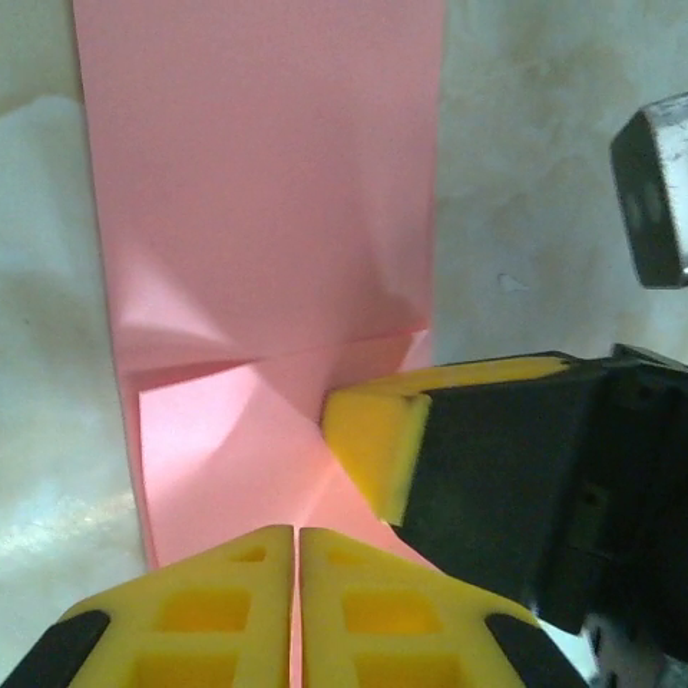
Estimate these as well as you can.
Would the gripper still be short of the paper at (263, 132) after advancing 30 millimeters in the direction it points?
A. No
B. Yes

B

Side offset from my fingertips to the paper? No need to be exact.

9 millimeters left

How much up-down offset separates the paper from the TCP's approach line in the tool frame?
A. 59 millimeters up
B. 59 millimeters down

A

